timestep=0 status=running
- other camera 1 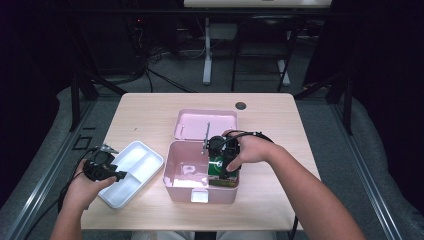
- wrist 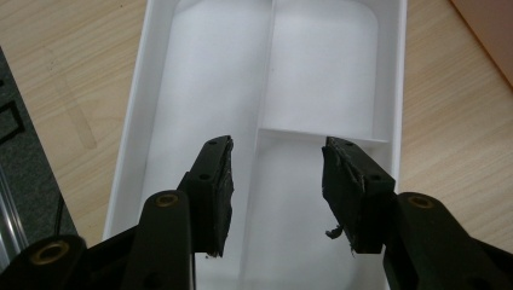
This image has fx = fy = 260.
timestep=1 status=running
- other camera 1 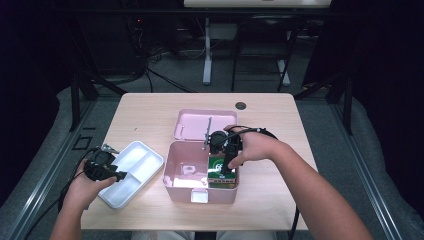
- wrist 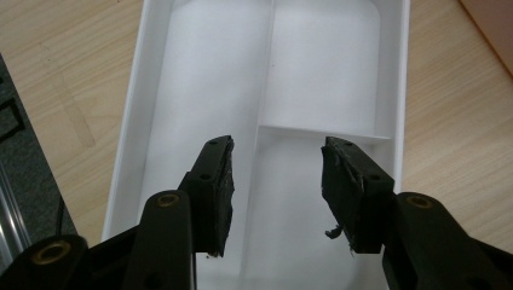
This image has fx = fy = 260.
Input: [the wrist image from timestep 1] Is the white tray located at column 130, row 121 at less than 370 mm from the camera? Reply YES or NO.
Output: YES.
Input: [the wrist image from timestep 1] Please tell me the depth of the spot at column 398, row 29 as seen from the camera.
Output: Roughly 175 mm.
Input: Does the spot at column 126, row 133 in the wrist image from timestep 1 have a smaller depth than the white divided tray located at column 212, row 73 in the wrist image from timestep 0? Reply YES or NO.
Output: YES.
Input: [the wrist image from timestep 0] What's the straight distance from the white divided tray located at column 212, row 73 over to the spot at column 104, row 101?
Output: Roughly 81 mm.
